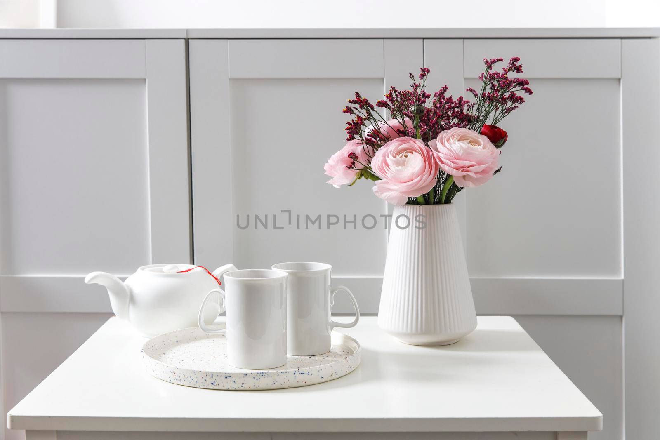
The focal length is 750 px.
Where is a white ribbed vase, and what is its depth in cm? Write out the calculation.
Position in the image: (425, 278)
Endpoints: (423, 205), (428, 344)
Size in pixels = √((428 - 423)² + (344 - 205)²) = 139 px
Actual size ≈ 14.9 cm
Distance = focal length · actual size / size in pixels = 750 · 14.9 / 139 = 80.4 cm
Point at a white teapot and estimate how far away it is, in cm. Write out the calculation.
Position in the image: (161, 295)
Endpoints: (86, 282), (235, 269)
Size in pixels = √((235 - 86)² + (282 - 269)²) = 150 px
Actual size ≈ 16.9 cm
Distance = focal length · actual size / size in pixels = 750 · 16.9 / 150 = 84.5 cm
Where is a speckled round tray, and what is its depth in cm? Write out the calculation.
Position in the image: (215, 370)
Endpoints: (142, 357), (356, 367)
Size in pixels = √((356 - 142)² + (367 - 357)²) = 214 px
Actual size ≈ 21.0 cm
Distance = focal length · actual size / size in pixels = 750 · 21.0 / 214 = 73.6 cm
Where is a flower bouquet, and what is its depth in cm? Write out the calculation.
Position in the image: (425, 189)
Endpoints: (412, 342), (427, 69)
Size in pixels = √((427 - 412)² + (342 - 69)²) = 273 px
Actual size ≈ 29.2 cm
Distance = focal length · actual size / size in pixels = 750 · 29.2 / 273 = 80.2 cm
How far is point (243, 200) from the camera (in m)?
1.044
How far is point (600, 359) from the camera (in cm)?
104.2
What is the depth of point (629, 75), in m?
1.016
